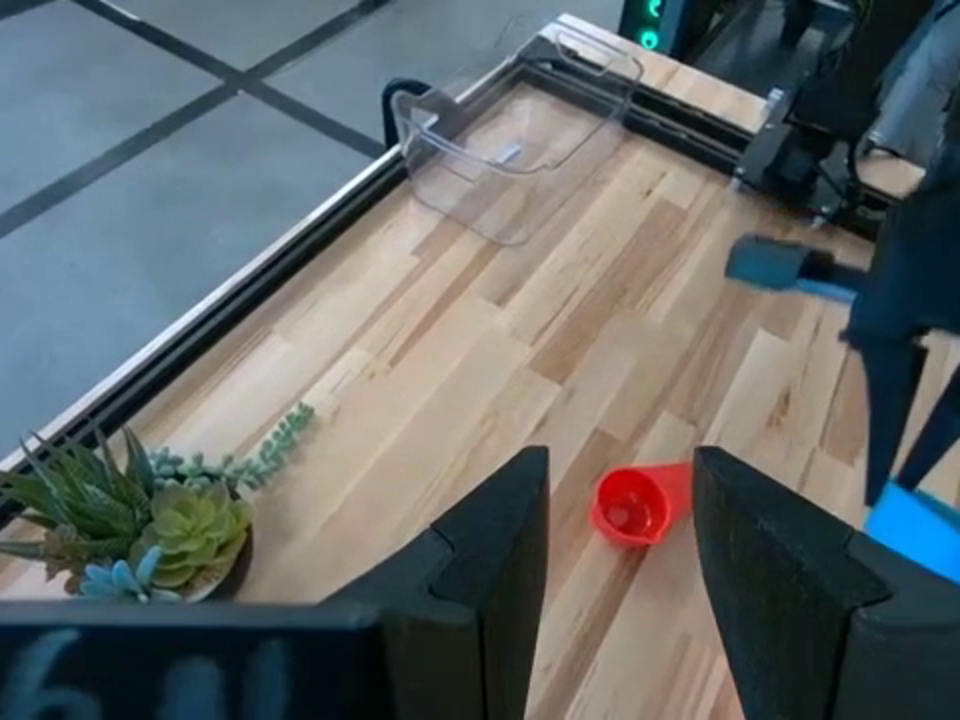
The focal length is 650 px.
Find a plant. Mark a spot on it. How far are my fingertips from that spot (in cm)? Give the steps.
Where the fingertips would meet: pixel (630, 478), depth: about 11.0 cm
Plant: pixel (199, 523), depth: about 40.2 cm
Forward = object depth - fingertip depth = 40.2 - 11.0 = 29.2 cm
Right of the fingertips: about -24.3 cm
Down from the fingertips: about 8.0 cm
Total distance = sqrt(forward^2 + right^2 + down^2) = sqrt(29.2^2 + (-24.3)^2 + 8.0^2) = 38.8 cm
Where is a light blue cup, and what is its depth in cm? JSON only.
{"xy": [919, 527], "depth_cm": 24.4}
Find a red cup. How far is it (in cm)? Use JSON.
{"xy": [643, 493], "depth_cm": 51.8}
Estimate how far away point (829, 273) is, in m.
0.28
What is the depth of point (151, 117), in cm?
191.6
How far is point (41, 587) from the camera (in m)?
0.43
